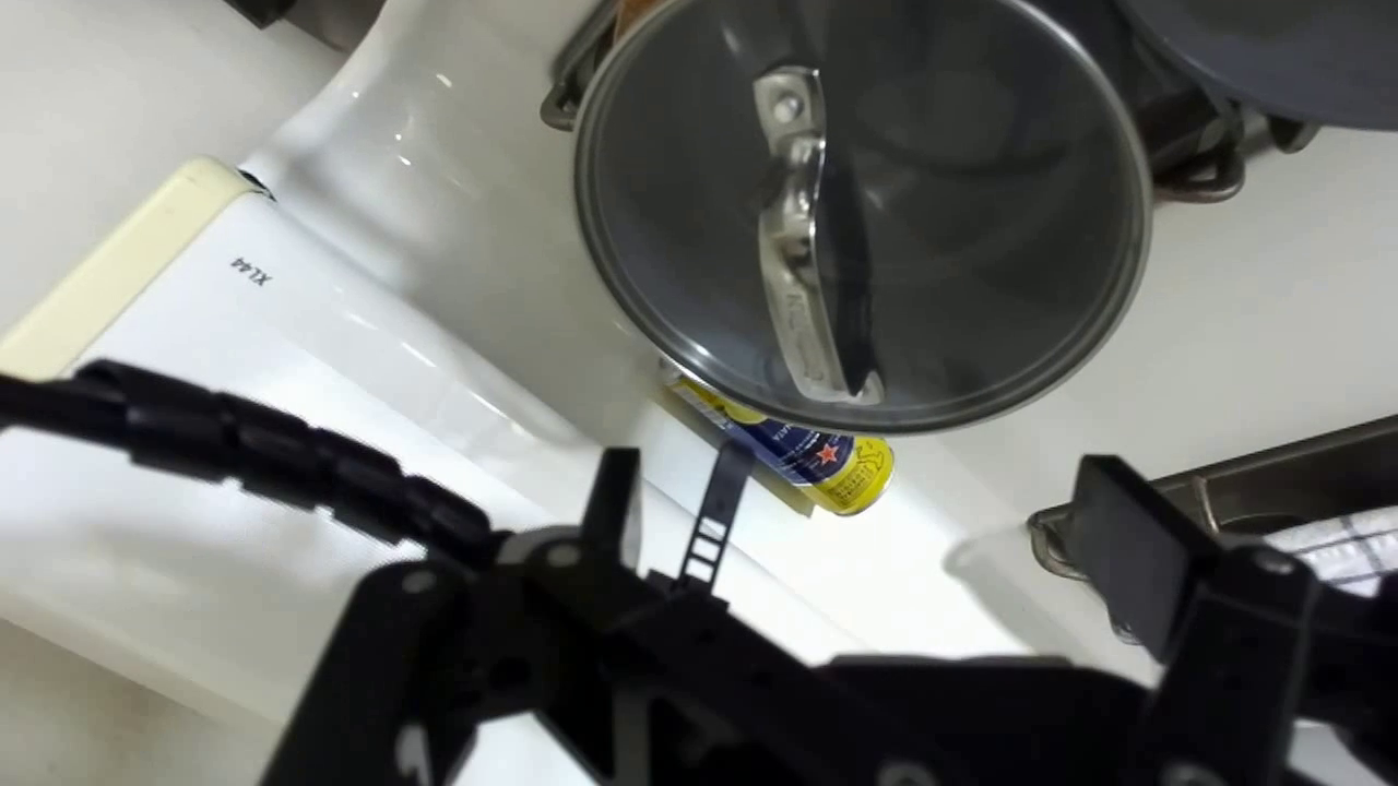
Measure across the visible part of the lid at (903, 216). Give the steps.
Real span ≈ 16.3 cm
Endpoints: (580, 216), (1148, 216)
Span in pixels = 1148 − 580 = 568 px
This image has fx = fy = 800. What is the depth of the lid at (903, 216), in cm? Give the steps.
Depth = focal length × real span / span in pixels = 800 × 16.3 / 568 = 23.0 cm
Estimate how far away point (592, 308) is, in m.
0.44
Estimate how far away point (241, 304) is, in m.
0.30
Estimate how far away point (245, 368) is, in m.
0.30
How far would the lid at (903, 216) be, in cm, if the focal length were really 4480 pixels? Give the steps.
Depth = focal length × real span / span in pixels = 4480 × 16.3 / 568 = 128.6 cm
